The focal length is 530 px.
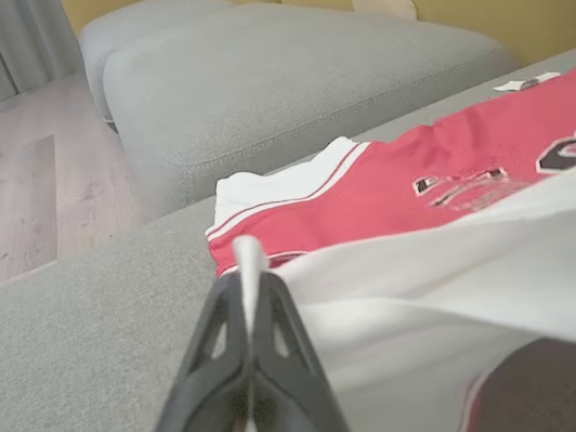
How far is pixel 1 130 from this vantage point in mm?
2629

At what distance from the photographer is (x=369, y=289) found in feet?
0.35

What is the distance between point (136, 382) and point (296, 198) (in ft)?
0.56

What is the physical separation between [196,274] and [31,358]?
121 millimetres

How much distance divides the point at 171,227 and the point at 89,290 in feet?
0.30

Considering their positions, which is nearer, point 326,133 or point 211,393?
point 211,393

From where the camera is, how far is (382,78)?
750 mm

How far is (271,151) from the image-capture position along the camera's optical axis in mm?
691

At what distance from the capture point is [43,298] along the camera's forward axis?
40.0 centimetres

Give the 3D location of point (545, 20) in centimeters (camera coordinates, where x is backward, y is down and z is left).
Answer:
(-78.9, -27.9, -36.5)

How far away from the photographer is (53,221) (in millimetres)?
1475

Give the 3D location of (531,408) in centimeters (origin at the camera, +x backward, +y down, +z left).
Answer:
(-22.7, 8.2, -10.3)

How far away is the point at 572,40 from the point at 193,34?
837 mm

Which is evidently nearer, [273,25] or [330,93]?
[330,93]

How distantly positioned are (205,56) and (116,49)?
2.423 ft

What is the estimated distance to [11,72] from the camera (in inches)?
133.31

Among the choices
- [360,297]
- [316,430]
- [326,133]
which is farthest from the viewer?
[326,133]

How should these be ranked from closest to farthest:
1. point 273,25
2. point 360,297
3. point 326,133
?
point 360,297, point 326,133, point 273,25

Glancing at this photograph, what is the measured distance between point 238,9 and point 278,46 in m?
0.64

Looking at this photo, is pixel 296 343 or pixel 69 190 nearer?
pixel 296 343

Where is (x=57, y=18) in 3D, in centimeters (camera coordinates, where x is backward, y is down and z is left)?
(-338.7, -128.9, 150.1)

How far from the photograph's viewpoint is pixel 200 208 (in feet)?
1.56

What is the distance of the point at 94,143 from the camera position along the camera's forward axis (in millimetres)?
2028
